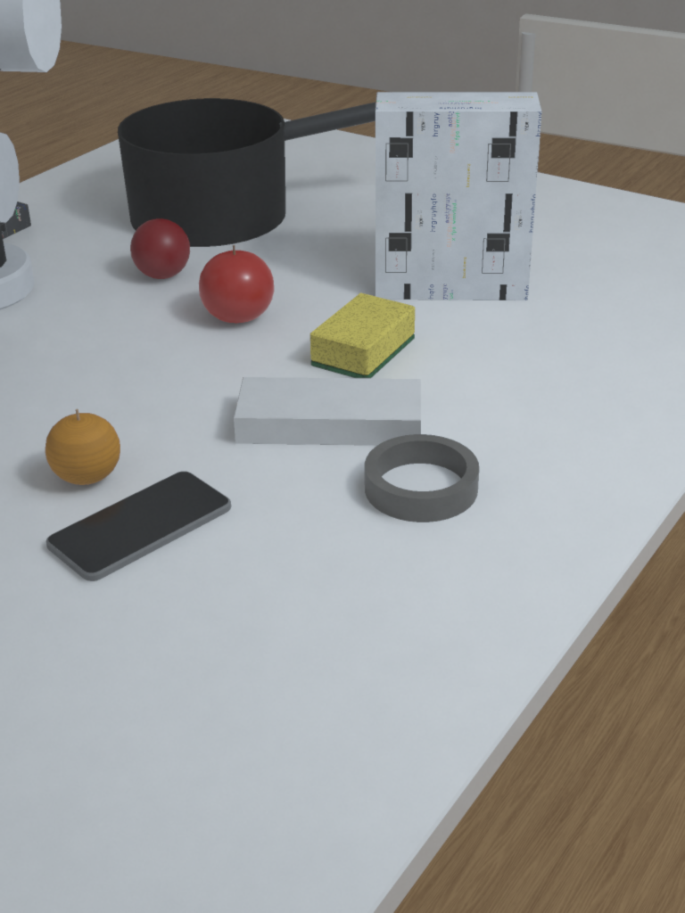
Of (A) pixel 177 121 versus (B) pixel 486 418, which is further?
(A) pixel 177 121

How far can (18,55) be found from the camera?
3.533ft

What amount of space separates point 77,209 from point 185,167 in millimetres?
222

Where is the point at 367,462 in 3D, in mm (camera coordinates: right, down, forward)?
(22, 5, 1074)

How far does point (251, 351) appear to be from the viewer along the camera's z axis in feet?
4.223

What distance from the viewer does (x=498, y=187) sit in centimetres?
130.1

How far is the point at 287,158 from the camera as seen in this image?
1.740 meters

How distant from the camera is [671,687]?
210.4 cm

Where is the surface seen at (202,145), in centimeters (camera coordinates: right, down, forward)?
(-18.0, -40.1, 162.9)

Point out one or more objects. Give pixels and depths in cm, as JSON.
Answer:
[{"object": "box", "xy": [455, 194], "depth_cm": 130.8}, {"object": "phone", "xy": [137, 525], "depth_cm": 103.1}]

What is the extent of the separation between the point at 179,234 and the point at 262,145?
159 millimetres

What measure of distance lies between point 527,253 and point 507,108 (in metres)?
0.157

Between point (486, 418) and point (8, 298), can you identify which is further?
point (8, 298)

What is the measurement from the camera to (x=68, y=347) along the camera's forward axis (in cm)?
130.1

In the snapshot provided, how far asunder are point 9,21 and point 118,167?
2.188 feet

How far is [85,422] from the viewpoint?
3.511ft

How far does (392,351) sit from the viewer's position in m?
1.265

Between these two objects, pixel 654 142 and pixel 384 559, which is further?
pixel 654 142
